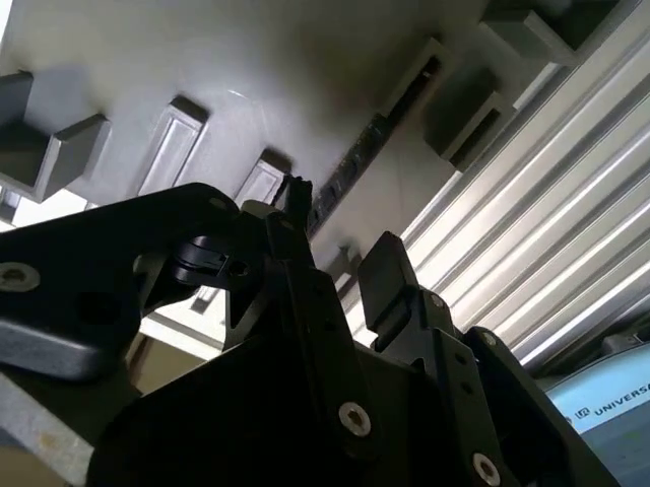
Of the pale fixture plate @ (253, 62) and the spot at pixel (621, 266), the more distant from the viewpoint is the spot at pixel (621, 266).
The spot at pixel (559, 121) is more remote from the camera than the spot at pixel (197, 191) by 3.9 inches.
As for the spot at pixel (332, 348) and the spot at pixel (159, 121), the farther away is the spot at pixel (159, 121).
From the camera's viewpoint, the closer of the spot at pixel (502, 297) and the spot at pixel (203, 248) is the spot at pixel (203, 248).
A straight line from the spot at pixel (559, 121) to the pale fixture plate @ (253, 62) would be 6.1 inches long.
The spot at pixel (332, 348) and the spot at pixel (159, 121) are 6.0 inches apart.
